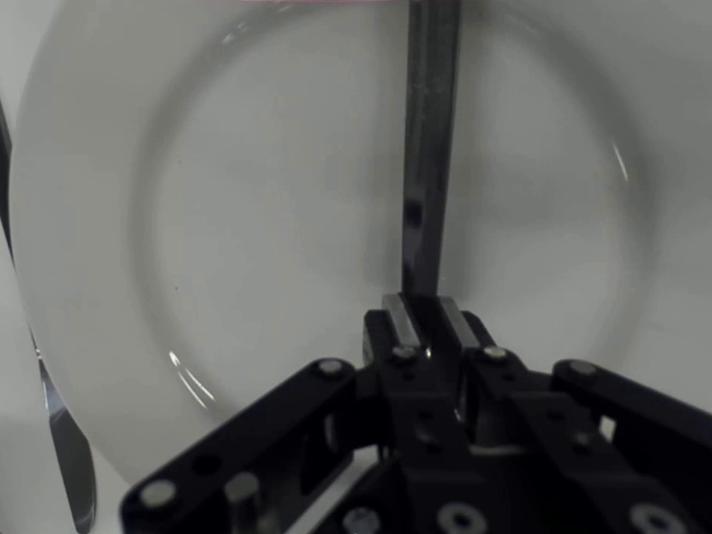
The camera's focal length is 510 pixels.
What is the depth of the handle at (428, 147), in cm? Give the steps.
Physical span ≈ 1.4 cm
Edge pixels: (405, 147), (451, 148)
Span in the image = √((451 − 405)² + (148 − 147)²) = 46 px
Distance from the camera = focal length × physical span ÷ span in the image = 510 × 1.4 ÷ 46 = 15.5 cm
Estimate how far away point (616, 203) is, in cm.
16.2
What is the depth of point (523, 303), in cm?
17.5
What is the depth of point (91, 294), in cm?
19.4
